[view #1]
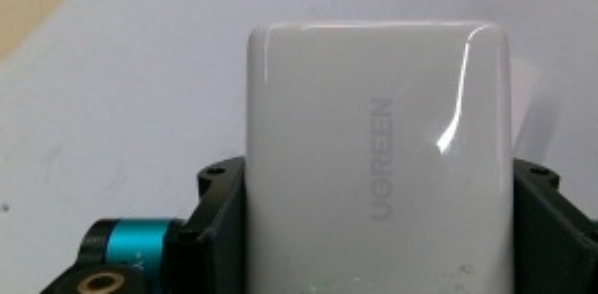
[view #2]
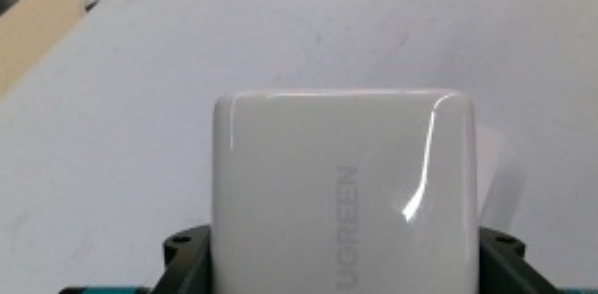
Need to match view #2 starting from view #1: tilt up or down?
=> Up
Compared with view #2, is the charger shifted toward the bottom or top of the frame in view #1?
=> Top
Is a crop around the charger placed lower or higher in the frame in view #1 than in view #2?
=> Higher
